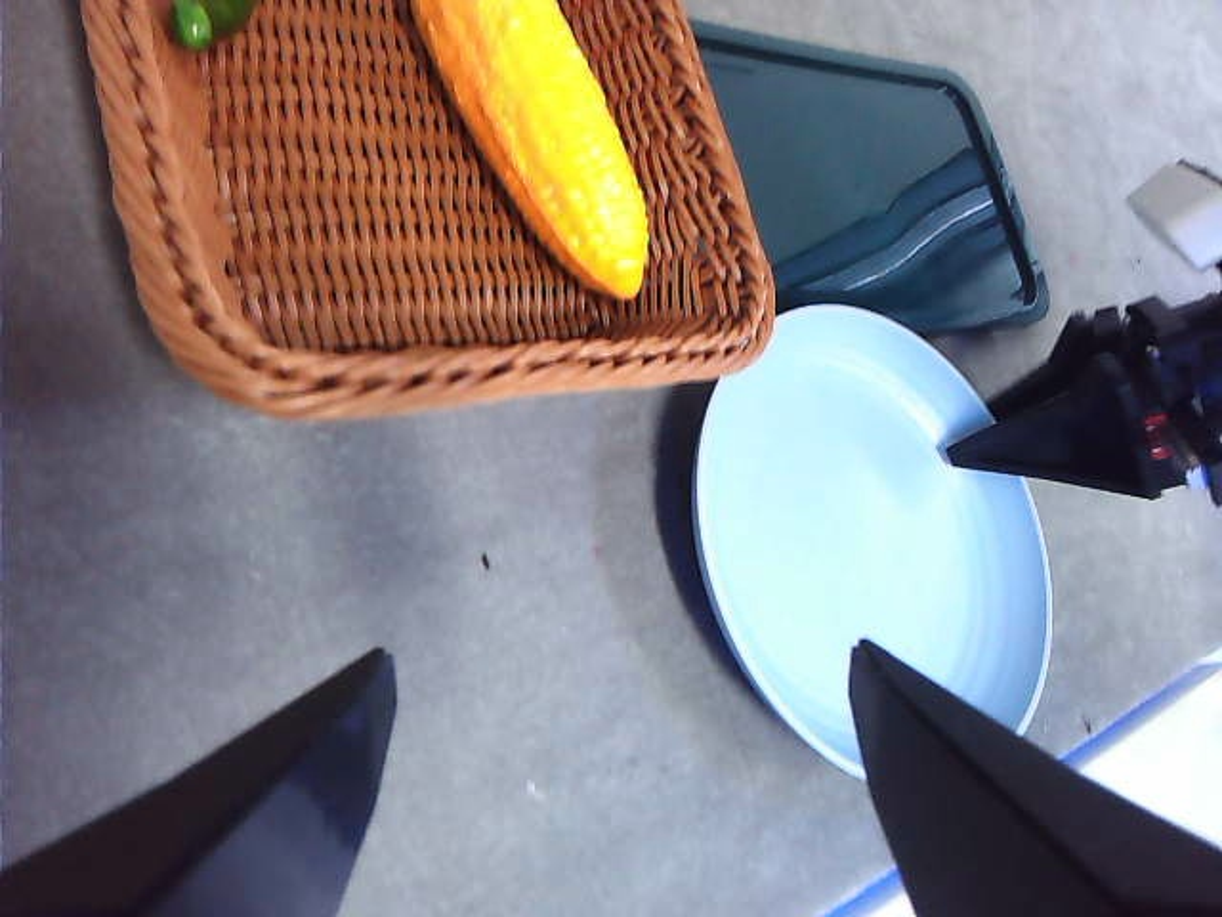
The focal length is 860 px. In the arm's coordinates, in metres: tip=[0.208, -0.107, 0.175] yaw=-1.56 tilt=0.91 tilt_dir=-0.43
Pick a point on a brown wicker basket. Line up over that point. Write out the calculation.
Brown wicker basket: pixel (287, 363)
Going straight down, the gripper lands at: (359, 772)
Gap right in the image ≈ -0.045 m
Gap up in the image ≈ 0.084 m
Image right, in the arm's axes = (cos(yaw), sin(yaw)) = (cos(-1.56), sin(-1.56)) = (0.011, -1.000)
Image up, in the arm's axes = (-sin(yaw), cos(yaw)) = (1.000, 0.011)
Move = gap right × image right + gap up × image up = -0.045 × (0.011, -1.000) + 0.084 × (1.000, 0.011) = (0.084, 0.046) m
New position = tip + move = (0.208, -0.107) + (0.084, 0.046) = (0.292, -0.061) m
Distance to move = √(0.084² + 0.046²) = 0.096 m
Lined up to begin with (within 0.02 m)? 0.096 ≥ 0.02, so no
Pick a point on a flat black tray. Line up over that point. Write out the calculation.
Flat black tray: pixel (858, 172)
Going straight down, the gripper lands at: (359, 772)
Gap right in the image ≈ 0.219 m
Gap up in the image ≈ 0.311 m
Image right, in the arm's axes = (cos(yaw), sin(yaw)) = (cos(-1.56), sin(-1.56)) = (0.011, -1.000)
Image up, in the arm's axes = (-sin(yaw), cos(yaw)) = (1.000, 0.011)
Move = gap right × image right + gap up × image up = 0.219 × (0.011, -1.000) + 0.311 × (1.000, 0.011) = (0.313, -0.216) m
New position = tip + move = (0.208, -0.107) + (0.313, -0.216) = (0.521, -0.323) m
Distance to move = √(0.313² + (-0.216)²) = 0.380 m
Lined up to begin with (within 0.02 m)? 0.380 ≥ 0.02, so no
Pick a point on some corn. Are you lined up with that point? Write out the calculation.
Corn: pixel (533, 125)
Going straight down, the gripper lands at: (359, 772)
Gap right in the image ≈ 0.017 m
Gap up in the image ≈ 0.202 m
Image right, in the arm's axes = (cos(yaw), sin(yaw)) = (cos(-1.56), sin(-1.56)) = (0.011, -1.000)
Image up, in the arm's axes = (-sin(yaw), cos(yaw)) = (1.000, 0.011)
Move = gap right × image right + gap up × image up = 0.017 × (0.011, -1.000) + 0.202 × (1.000, 0.011) = (0.202, -0.015) m
New position = tip + move = (0.208, -0.107) + (0.202, -0.015) = (0.410, -0.122) m
Distance to move = √(0.202² + (-0.015)²) = 0.203 m
Lined up (within 0.02 m)? 0.203 ≥ 0.02, so no
